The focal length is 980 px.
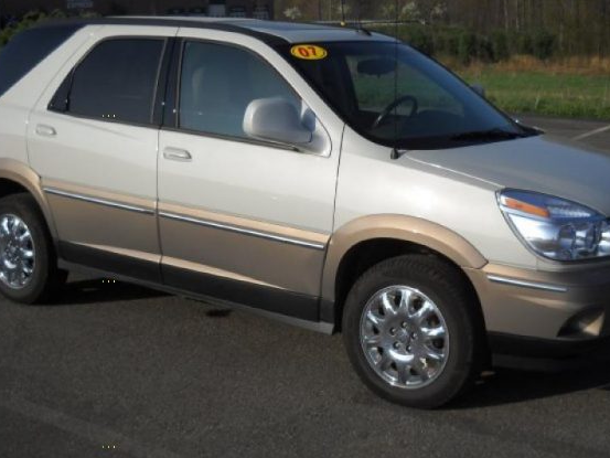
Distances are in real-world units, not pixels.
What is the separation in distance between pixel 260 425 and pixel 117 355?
1.35 metres

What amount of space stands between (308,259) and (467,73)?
37307 mm

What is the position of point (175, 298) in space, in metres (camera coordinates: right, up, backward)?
(-0.90, -0.48, -6.81)

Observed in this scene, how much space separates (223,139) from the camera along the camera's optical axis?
5504mm

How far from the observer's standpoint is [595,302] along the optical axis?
4.50m

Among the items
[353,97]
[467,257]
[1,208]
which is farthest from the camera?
[1,208]

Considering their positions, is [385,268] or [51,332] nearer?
[385,268]

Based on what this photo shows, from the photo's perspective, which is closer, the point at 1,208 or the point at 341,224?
the point at 341,224

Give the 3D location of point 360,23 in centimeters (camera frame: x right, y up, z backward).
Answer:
(38, 141, -671)

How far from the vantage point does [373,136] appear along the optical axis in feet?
16.8

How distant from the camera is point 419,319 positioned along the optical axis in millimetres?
4805

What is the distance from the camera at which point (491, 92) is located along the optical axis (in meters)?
25.5

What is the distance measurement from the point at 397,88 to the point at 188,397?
2.18m

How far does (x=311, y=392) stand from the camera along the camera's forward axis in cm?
509

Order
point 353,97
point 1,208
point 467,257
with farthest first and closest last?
point 1,208, point 353,97, point 467,257

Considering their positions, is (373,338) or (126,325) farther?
(126,325)

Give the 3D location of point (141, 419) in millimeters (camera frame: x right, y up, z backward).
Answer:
(-790, -924, -4742)

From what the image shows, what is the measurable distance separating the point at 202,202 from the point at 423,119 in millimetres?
1338

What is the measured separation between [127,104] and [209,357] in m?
1.64

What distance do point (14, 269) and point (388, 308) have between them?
3.00m

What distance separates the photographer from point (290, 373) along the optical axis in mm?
5373

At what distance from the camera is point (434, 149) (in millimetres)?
5119

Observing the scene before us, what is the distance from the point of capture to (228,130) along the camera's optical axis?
5.53m
